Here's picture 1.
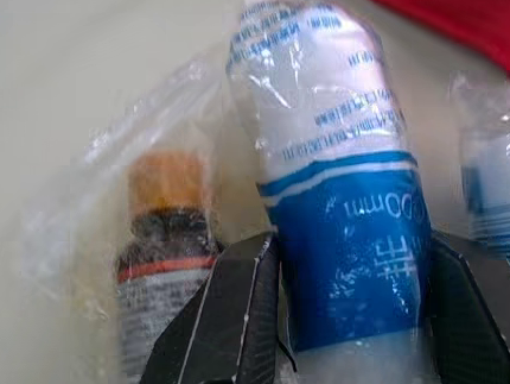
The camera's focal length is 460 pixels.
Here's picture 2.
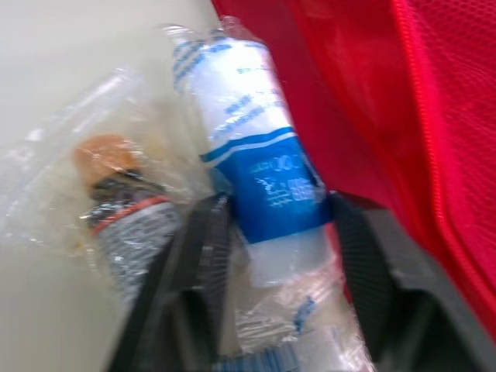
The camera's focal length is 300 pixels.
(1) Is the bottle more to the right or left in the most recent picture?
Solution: Left.
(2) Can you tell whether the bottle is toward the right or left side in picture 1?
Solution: Left.
